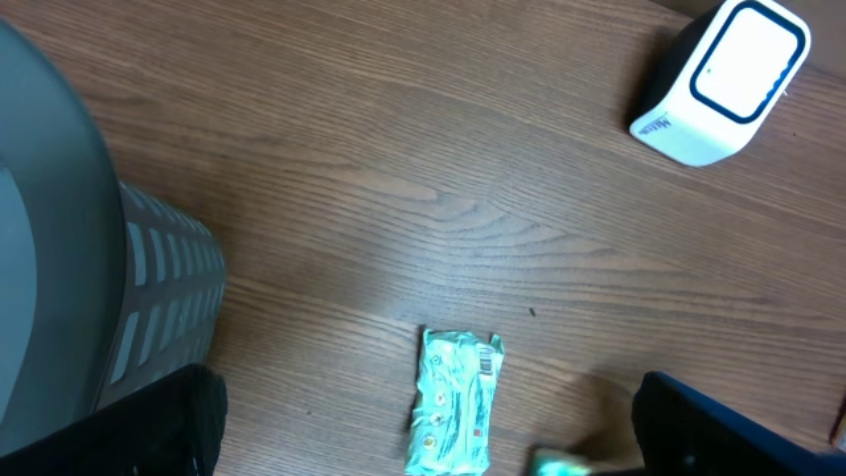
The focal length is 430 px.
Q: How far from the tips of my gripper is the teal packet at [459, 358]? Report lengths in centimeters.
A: 28.6 cm.
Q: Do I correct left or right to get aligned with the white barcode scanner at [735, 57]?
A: Right.
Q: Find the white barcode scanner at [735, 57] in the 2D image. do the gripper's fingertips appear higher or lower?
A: Lower.
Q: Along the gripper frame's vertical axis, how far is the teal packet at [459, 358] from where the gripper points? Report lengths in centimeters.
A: Down: 18.4 cm.
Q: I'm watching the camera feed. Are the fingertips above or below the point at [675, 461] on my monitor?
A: Above.
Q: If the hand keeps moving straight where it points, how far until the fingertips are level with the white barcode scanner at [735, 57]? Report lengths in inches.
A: 12.5 in.
